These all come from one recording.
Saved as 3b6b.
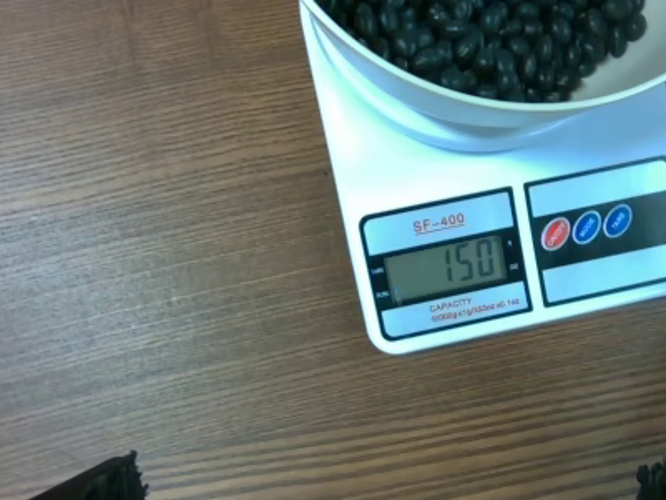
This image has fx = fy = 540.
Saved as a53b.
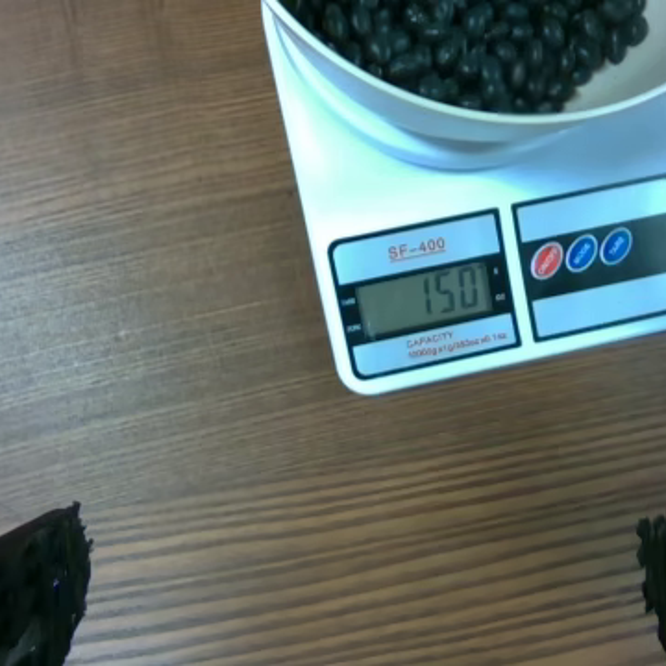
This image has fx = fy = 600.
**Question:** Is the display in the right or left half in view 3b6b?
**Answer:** right

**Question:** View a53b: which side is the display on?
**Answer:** right

